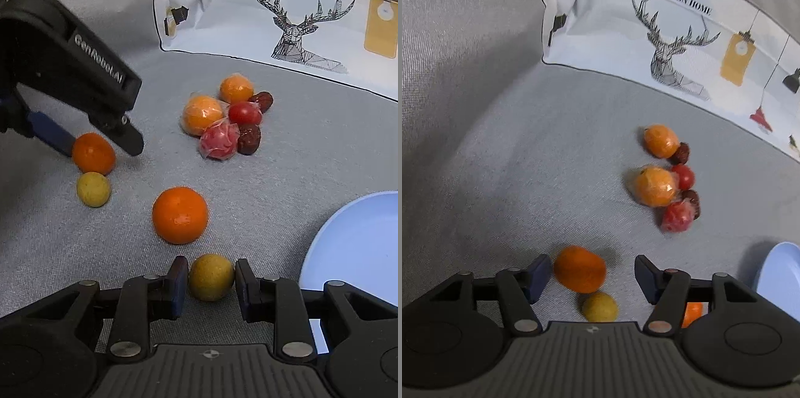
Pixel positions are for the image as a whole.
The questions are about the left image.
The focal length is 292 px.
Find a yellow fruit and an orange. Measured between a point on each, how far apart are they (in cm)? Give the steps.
Yellow fruit: pixel (210, 277), depth ≈ 13.3 cm
Orange: pixel (94, 153), depth ≈ 21.8 cm
Difference in the image plane ≈ 11.8 cm
Depth difference = 21.8 - 13.3 = 8.5 cm
Total distance = √(difference in the image plane² + depth difference²) = √(11.8² + 8.5²) = 14.5 cm
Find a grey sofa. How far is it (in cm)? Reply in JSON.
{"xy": [292, 169], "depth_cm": 24.8}
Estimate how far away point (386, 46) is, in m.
0.385
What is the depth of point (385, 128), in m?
0.294
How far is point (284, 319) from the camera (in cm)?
7.1
